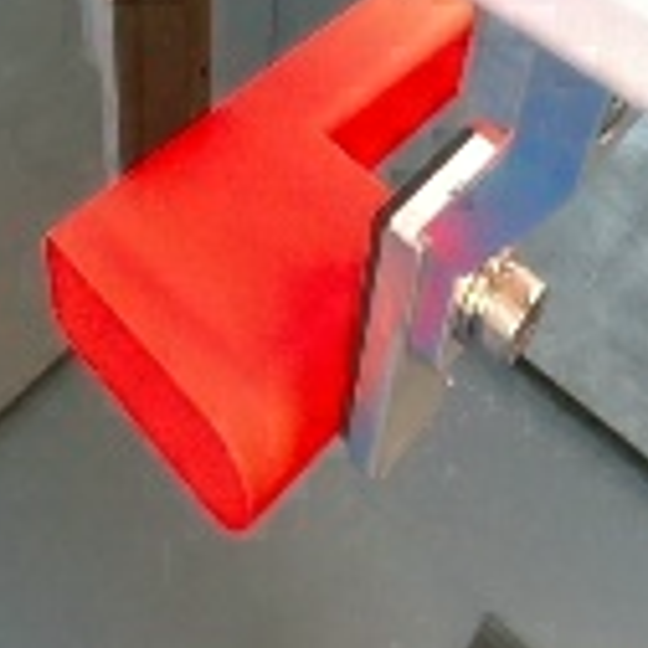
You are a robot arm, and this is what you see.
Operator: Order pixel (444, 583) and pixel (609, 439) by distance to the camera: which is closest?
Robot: pixel (444, 583)
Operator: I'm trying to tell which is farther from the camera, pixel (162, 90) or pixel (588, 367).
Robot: pixel (588, 367)
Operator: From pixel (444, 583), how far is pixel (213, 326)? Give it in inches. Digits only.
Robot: 9.3
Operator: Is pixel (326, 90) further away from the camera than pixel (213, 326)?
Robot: Yes.
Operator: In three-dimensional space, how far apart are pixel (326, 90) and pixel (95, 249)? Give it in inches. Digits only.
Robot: 2.3
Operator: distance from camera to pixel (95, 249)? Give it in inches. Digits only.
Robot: 5.8
